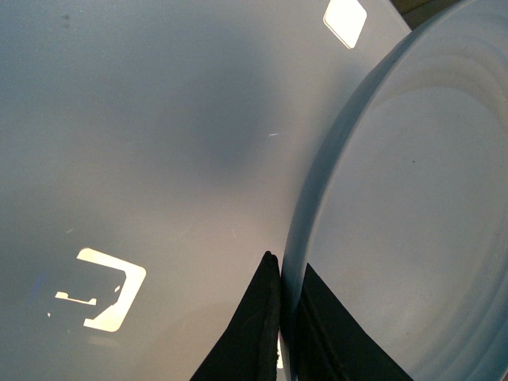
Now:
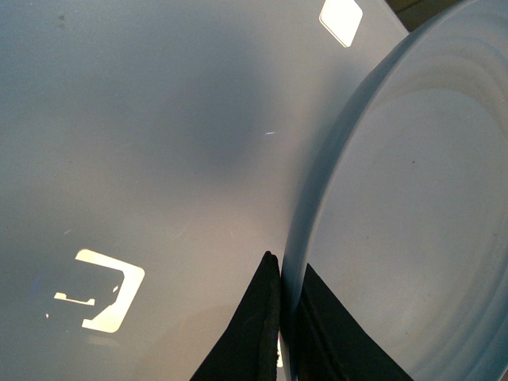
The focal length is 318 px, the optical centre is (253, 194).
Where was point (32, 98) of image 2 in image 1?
[36, 98]
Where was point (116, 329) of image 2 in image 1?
[117, 329]
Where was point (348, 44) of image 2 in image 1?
[352, 46]
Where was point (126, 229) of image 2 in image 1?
[128, 229]
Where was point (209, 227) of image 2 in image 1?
[211, 227]
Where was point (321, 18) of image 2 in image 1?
[325, 19]
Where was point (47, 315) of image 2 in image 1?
[48, 314]
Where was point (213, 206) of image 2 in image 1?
[216, 207]
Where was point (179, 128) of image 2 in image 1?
[182, 128]
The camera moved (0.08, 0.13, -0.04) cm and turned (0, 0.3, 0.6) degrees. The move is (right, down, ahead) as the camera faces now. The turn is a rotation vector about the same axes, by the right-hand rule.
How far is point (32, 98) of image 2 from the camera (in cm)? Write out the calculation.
In image 1: (36, 98)
Lens distortion: small
With the camera's turn undone = (36, 98) rotated by (0, -0.3, -0.6) degrees = (33, 100)
Disparity in y = 100 − 98 = 2 px, too small to triangulate
Depth by eye ≈ 26.5 cm
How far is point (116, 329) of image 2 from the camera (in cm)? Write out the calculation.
In image 1: (117, 329)
Lens distortion: small
With the camera's turn undone = (117, 329) rotated by (0, -0.3, -0.6) degrees = (116, 331)
Disparity in y = 331 − 329 = 2 px, too small to triangulate
Depth by eye ≈ 30.4 cm
